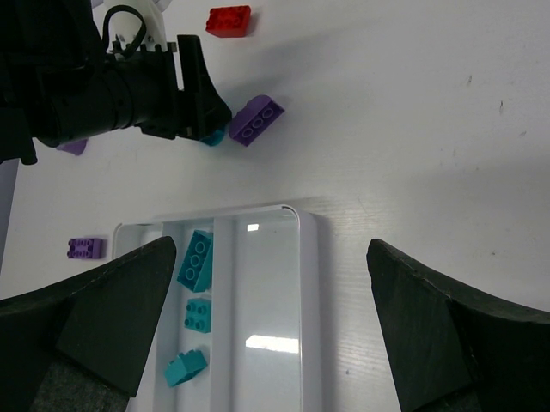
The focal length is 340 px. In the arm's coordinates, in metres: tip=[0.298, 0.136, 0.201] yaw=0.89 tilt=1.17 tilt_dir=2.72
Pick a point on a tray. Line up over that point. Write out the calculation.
Tray: at (260, 349)
Spot straight below the gripper: (382, 263)
Error right in the image ≈ -0.130 m
Error up in the image ≈ -0.086 m
Image right, in the arm's axes = (cos(yaw), sin(yaw)) = (cos(0.89), sin(0.89)) = (0.629, 0.777)
Image up, in the arm's axes = (-sin(yaw), cos(yaw)) = (-0.777, 0.629)
Move = error right * image right + error up * image up = -0.130 * (0.629, 0.777) + (-0.086) * (-0.777, 0.629) = (-0.015, -0.155) m
New position = tip + move = (0.298, 0.136) + (-0.015, -0.155) = (0.283, -0.019) m
Distance to move = sqrt((-0.015)^2 + (-0.155)^2) = 0.156 m
Lined up before the move (within 0.02 m)? 0.156 >= 0.02, so no
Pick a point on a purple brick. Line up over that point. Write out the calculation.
Purple brick: at (249, 124)
Spot straight below the gripper: (382, 263)
Error right in the image ≈ -0.132 m
Error up in the image ≈ 0.156 m
Image right, in the arm's axes = (cos(yaw), sin(yaw)) = (cos(0.89), sin(0.89)) = (0.629, 0.777)
Image up, in the arm's axes = (-sin(yaw), cos(yaw)) = (-0.777, 0.629)
Move = error right * image right + error up * image up = -0.132 * (0.629, 0.777) + 0.156 * (-0.777, 0.629) = (-0.204, -0.004) m
New position = tip + move = (0.298, 0.136) + (-0.204, -0.004) = (0.094, 0.132) m
Distance to move = sqrt((-0.204)^2 + (-0.004)^2) = 0.204 m
Lined up before the move (within 0.02 m)? 0.204 >= 0.02, so no
